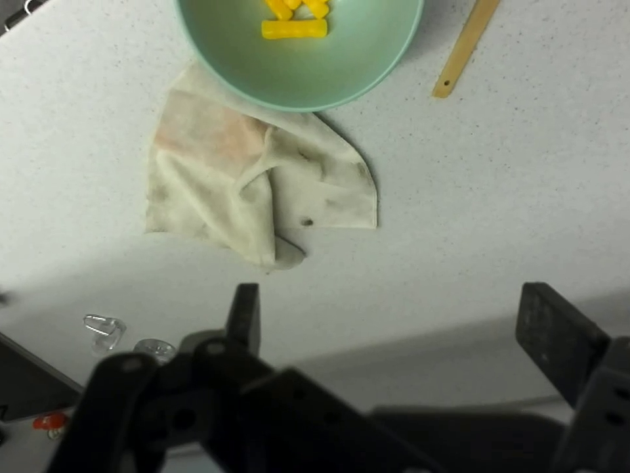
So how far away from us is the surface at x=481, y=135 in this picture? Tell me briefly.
Depth: 49.4 cm.
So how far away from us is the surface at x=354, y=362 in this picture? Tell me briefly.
Depth: 76.3 cm.
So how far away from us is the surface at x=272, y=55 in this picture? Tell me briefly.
Depth: 41.1 cm.
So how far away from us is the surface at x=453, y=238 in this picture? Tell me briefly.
Depth: 58.6 cm.
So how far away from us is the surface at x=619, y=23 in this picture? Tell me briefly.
Depth: 41.8 cm.
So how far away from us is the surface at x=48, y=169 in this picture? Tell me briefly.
Depth: 55.9 cm.
